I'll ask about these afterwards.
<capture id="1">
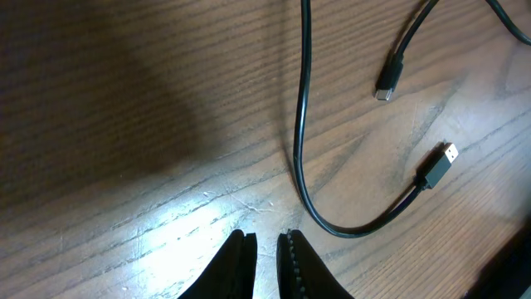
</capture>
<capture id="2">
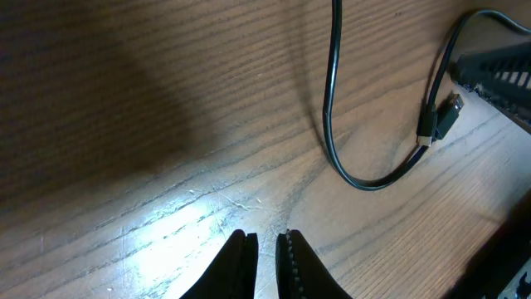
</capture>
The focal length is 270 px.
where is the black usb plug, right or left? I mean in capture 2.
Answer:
Right
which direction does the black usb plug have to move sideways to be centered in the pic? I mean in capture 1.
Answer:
Left
